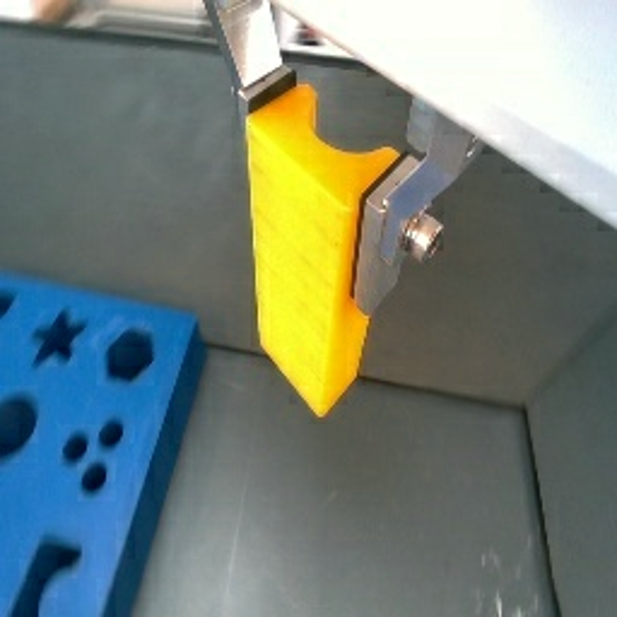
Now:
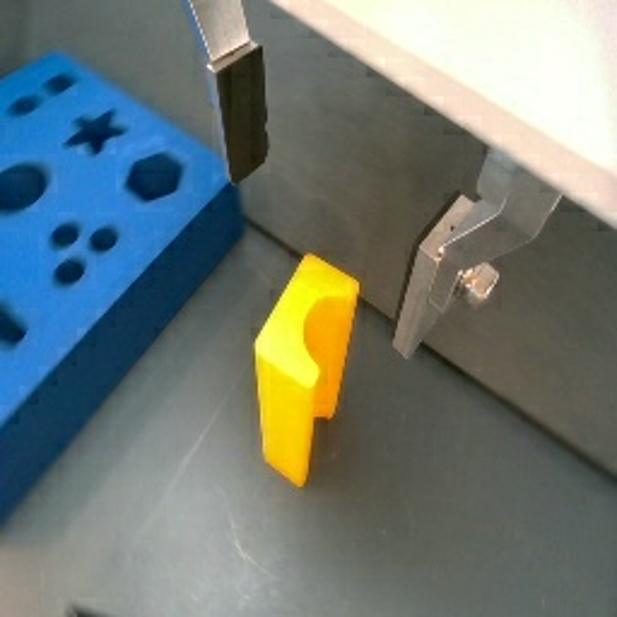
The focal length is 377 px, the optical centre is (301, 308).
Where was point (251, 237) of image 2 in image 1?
[214, 357]
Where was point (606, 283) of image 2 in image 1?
[467, 288]
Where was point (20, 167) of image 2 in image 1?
[1, 406]
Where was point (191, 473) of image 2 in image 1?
[238, 572]
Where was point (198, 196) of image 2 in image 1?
[174, 355]
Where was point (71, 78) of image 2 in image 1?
[8, 296]
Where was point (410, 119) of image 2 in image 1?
hidden
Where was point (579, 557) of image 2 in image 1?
[496, 467]
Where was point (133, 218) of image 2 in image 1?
[128, 402]
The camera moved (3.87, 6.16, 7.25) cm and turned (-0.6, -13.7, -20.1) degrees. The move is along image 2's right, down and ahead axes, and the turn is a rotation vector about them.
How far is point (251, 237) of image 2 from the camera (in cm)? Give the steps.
Match in image 1: (214, 357)
Lens distortion: small, but non-square pixels can throw off triangulation
Estimated depth ≈ 32.3 cm
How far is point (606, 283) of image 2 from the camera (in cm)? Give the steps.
Match in image 1: (467, 288)
Lens distortion: small
With the camera's turn undone = (467, 288) rotated by (0.6, 13.7, 20.1) degrees = (585, 365)
Shift in y = 365 − 283 = 82 px
Pixels from centre = 365 − 308 = 57 px
Depth = (focal length × move down − pixels from centre × move ahead) / shift = (377 × 6.16 − 57 × 7.25) / 82 = (2322.32 − 413.25) / 82 = 1909.07 / 82 = 23.3 cm
